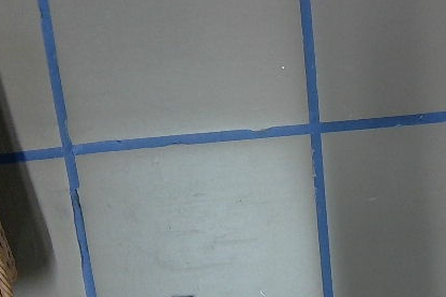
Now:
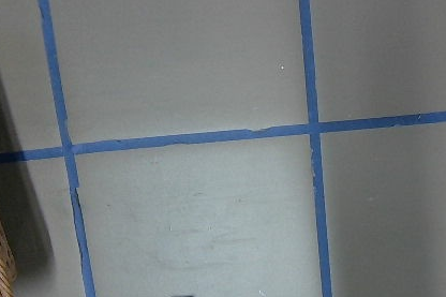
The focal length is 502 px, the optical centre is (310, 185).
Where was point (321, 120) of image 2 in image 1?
[322, 120]
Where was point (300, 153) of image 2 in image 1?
[301, 154]
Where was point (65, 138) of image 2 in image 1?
[66, 139]
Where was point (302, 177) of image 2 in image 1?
[303, 177]
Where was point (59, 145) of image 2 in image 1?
[59, 145]
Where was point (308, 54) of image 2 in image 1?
[308, 53]
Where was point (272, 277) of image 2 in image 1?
[273, 277]
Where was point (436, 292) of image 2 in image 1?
[438, 292]
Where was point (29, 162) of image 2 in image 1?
[29, 162]
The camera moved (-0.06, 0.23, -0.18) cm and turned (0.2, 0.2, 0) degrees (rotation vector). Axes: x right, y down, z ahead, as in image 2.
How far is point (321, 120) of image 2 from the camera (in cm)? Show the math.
Match in image 1: (322, 120)
Lens distortion: small
With the camera's turn undone = (322, 120) rotated by (-0.2, -0.2, 0) degrees = (320, 122)
Disparity in y = 122 − 120 = 2 px, too small to triangulate
Depth ≈ 47.7 cm
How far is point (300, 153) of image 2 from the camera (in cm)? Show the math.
Match in image 1: (301, 154)
Lens distortion: small
With the camera's turn undone = (301, 154) rotated by (-0.2, -0.2, 0) degrees = (299, 156)
Disparity in y = 156 − 153 = 3 px, too small to triangulate
Depth ≈ 48.2 cm
